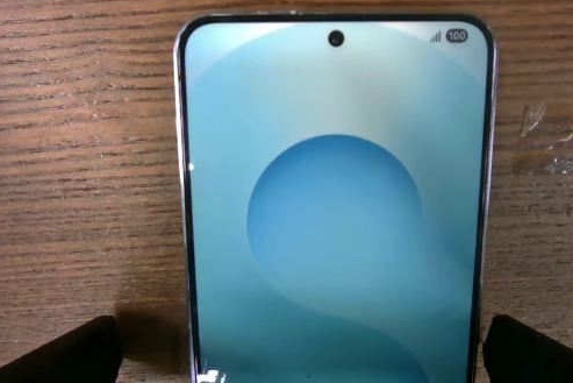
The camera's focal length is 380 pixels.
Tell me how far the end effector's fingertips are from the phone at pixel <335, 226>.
about 0.029 meters
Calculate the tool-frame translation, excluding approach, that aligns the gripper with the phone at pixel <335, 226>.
right: 0.008 meters; up: 0.027 meters
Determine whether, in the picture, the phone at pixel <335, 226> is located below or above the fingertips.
above
